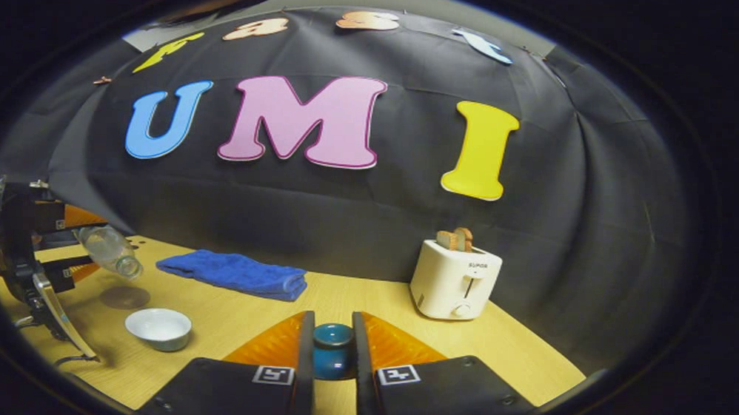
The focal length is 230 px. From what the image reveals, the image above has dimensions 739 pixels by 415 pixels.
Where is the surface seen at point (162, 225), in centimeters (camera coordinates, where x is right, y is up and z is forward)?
(-62.2, -2.8, 45.5)

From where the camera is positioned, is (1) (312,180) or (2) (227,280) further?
(1) (312,180)

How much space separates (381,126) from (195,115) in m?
0.50

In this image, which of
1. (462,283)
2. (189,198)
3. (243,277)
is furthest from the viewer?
(189,198)

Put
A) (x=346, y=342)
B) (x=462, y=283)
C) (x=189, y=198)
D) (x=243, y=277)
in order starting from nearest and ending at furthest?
(x=346, y=342), (x=462, y=283), (x=243, y=277), (x=189, y=198)

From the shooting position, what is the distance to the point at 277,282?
1.181 feet

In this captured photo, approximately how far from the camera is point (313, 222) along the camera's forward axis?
1.627ft

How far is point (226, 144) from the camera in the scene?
44.0 centimetres

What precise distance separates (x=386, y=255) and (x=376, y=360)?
0.46 meters

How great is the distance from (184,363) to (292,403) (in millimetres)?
214

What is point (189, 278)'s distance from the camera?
1.041ft

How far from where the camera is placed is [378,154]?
482mm

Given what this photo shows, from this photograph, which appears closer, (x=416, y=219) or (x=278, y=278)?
(x=278, y=278)

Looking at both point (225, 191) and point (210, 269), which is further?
point (225, 191)

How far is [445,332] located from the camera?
302mm

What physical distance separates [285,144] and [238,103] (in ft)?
0.66

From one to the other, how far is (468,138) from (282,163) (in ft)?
1.47

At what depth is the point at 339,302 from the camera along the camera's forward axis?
1.239ft

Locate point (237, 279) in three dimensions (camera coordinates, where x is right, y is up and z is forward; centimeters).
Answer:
(-25.7, -15.6, 36.1)

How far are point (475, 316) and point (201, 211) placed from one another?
0.70m

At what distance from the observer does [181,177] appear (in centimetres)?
43.7

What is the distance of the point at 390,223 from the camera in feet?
1.67

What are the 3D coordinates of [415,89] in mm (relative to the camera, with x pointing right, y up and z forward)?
(128, 339, 466)
